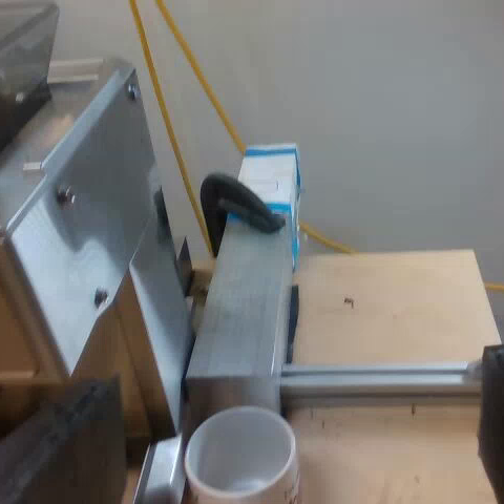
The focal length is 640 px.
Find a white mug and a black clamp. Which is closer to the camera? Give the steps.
White mug: at (242, 454), depth ≈ 50.7 cm
Black clamp: at (238, 200), depth ≈ 75.7 cm
Comparison: 50.7 < 75.7
Closer: white mug
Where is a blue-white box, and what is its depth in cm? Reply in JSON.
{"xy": [274, 179], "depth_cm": 84.7}
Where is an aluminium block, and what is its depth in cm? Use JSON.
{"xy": [243, 305], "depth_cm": 62.8}
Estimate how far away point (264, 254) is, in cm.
70.0
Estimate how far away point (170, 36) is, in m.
1.091
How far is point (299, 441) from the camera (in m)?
0.584
